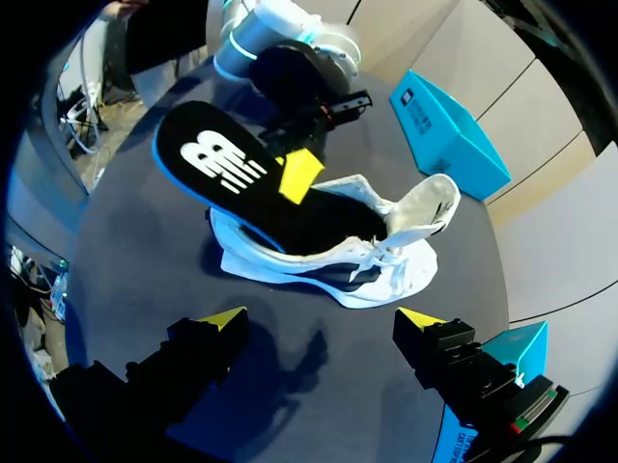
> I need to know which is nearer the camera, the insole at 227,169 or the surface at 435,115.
Looks like the insole at 227,169.
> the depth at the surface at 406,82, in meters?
Estimated at 0.457m.
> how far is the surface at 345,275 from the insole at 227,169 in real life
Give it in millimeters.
About 144mm.
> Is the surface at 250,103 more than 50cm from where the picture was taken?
nope
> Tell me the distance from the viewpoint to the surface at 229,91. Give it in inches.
Estimated at 13.3in.
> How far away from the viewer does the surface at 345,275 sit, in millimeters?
The depth is 197mm.
